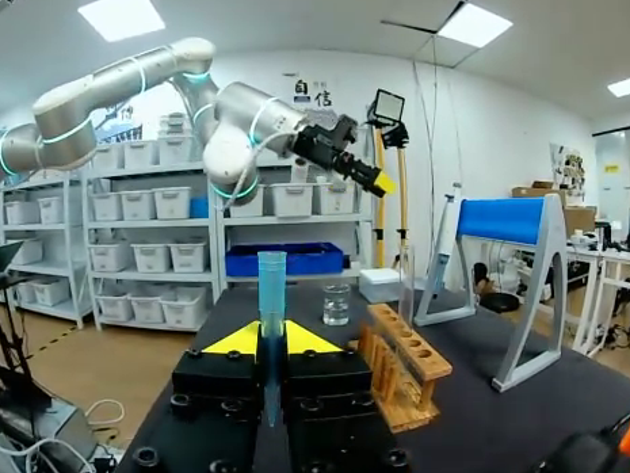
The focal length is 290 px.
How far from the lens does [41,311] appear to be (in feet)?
5.833

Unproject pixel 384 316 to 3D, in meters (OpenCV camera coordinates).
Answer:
(0.114, 0.128, 0.441)

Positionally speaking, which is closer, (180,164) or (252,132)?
(252,132)

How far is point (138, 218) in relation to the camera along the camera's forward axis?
1906mm

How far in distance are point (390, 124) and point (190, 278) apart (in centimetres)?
189.9

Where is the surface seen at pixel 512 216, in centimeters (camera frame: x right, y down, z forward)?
(31.9, -2.6, 37.6)

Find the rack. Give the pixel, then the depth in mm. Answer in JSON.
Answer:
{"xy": [404, 372], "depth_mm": 388}

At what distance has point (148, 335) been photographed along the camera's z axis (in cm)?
196.4

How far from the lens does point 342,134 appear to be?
1.603ft

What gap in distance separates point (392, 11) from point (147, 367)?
3299 mm

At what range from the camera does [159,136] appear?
1.904 metres

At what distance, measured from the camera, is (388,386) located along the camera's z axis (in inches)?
12.55

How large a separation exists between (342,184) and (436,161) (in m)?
1.353

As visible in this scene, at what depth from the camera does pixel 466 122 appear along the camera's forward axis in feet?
9.068

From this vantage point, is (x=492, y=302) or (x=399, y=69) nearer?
(x=492, y=302)

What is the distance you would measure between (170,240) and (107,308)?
86.3 centimetres

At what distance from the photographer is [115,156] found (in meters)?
1.812

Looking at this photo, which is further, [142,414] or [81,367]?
[81,367]
